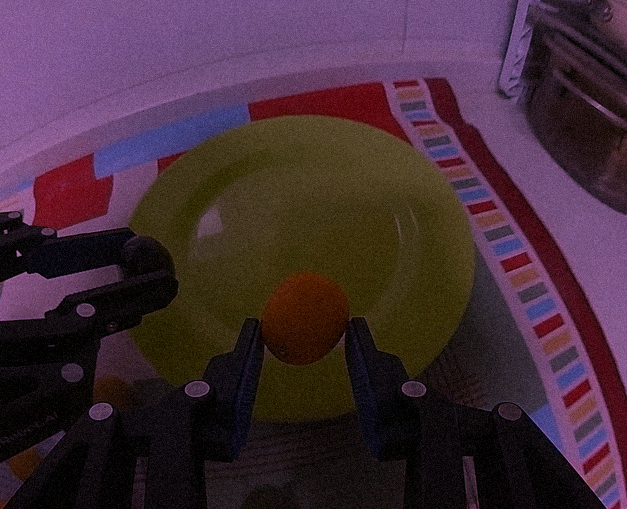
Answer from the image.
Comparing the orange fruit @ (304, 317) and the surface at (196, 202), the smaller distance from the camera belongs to the orange fruit @ (304, 317).
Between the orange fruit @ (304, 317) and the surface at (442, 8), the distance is 32 centimeters.
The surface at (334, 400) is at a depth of 14 centimeters.
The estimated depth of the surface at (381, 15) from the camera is 24 centimeters.
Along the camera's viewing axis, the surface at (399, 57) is 27 centimeters out.
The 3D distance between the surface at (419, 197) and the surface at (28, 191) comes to 38 centimeters.
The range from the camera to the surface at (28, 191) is 25 centimeters.
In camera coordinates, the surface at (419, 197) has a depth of 21 centimeters.
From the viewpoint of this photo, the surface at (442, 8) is 24 centimeters away.
